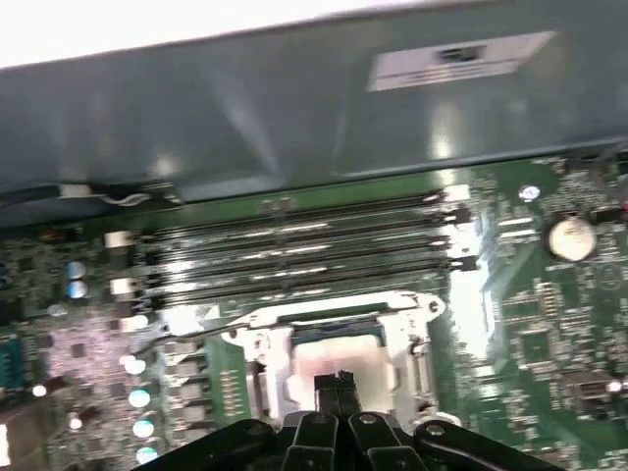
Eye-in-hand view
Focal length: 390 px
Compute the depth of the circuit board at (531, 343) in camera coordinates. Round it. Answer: ~18 cm.
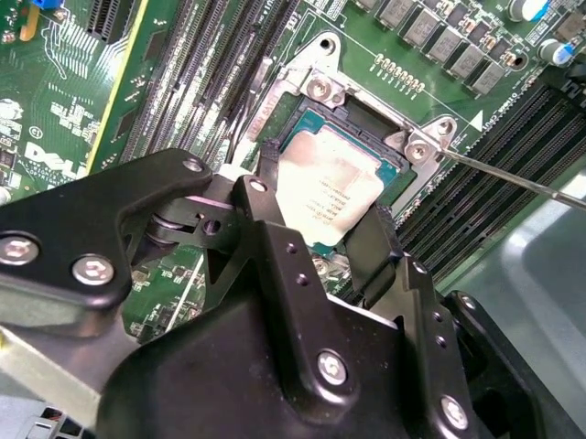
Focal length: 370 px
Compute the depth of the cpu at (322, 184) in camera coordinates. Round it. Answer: ~14 cm.
